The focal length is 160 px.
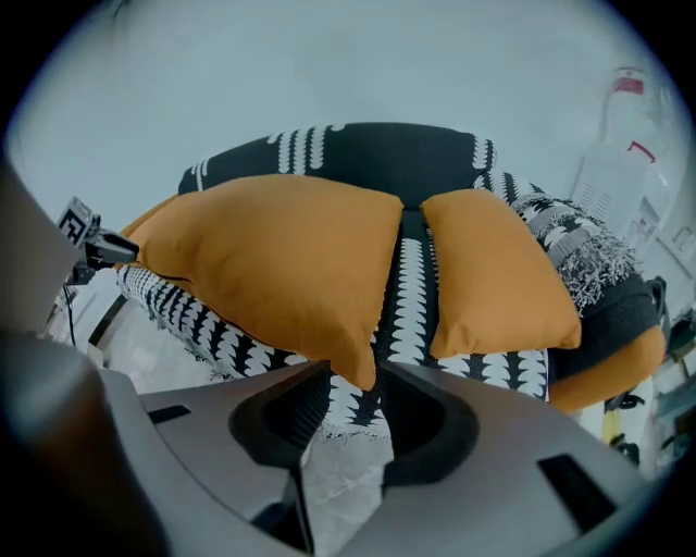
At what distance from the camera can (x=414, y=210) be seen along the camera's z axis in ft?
1.444

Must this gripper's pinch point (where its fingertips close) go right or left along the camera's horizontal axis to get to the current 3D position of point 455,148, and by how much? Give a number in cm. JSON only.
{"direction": "right", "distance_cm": 30.0}

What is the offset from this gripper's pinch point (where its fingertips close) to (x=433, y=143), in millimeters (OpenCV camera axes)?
(240, -429, 243)

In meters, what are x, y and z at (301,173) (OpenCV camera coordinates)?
(-0.160, -0.352, 0.485)

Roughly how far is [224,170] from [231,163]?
53 mm

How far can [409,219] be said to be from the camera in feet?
1.303

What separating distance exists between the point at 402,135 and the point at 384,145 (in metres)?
0.060

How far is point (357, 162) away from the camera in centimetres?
43.1

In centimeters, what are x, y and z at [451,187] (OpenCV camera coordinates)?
(29.1, -25.8, 38.7)

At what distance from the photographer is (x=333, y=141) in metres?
0.418

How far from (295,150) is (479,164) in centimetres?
56.9

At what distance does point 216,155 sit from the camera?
0.531 metres

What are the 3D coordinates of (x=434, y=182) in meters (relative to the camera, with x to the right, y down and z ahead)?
(0.242, -0.273, 0.397)

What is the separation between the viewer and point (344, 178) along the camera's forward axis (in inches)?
18.19

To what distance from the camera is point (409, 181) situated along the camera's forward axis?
0.416 meters

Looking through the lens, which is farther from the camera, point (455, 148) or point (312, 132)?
point (312, 132)

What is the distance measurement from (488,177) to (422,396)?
1.721ft

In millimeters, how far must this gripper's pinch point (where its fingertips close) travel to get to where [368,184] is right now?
487

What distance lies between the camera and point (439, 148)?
0.351m

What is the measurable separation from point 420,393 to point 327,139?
1.995 feet

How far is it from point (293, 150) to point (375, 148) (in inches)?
10.95

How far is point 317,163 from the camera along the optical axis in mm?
460
